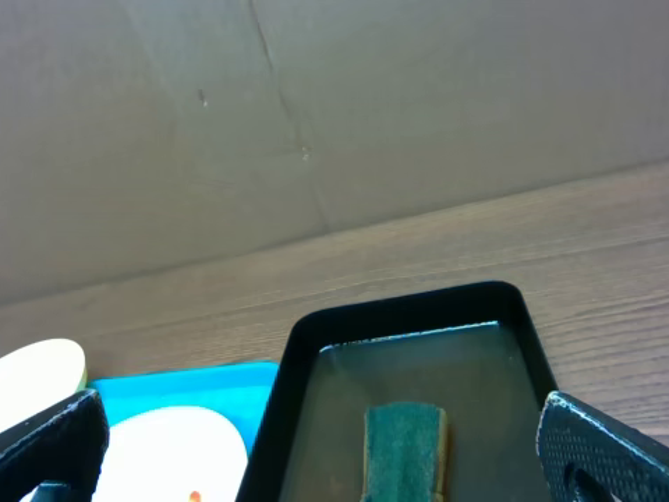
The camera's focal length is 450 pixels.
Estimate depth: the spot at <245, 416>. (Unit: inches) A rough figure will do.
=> 14 inches
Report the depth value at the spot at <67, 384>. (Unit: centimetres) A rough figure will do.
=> 46 centimetres
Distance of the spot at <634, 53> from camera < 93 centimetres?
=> yes
